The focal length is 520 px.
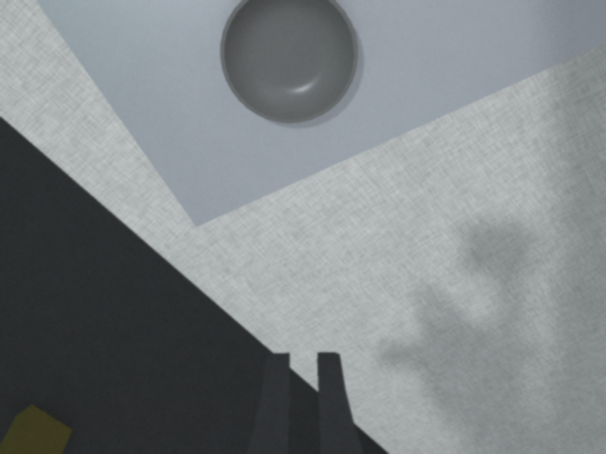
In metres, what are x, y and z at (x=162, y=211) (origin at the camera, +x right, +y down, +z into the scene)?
(-0.128, -0.014, 0.471)

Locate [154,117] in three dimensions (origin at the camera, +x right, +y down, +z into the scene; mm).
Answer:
(-121, -90, 425)

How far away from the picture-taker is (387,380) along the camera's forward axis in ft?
1.929

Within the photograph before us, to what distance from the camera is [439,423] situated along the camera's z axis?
0.627 meters

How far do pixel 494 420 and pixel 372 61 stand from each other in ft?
1.511

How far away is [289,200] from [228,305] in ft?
0.446

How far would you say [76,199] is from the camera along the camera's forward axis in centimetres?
151.9

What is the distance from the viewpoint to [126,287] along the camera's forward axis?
168.9cm

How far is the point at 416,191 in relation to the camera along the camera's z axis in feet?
1.519

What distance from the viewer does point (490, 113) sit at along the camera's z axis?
426 mm

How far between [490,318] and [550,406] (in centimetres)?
16.9

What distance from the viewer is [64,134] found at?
0.432m

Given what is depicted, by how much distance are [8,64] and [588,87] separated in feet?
1.503

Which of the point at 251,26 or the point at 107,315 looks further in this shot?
the point at 107,315

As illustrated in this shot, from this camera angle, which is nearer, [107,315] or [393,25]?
[393,25]

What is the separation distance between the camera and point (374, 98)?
41.8 centimetres

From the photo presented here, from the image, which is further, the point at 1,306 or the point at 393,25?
the point at 1,306
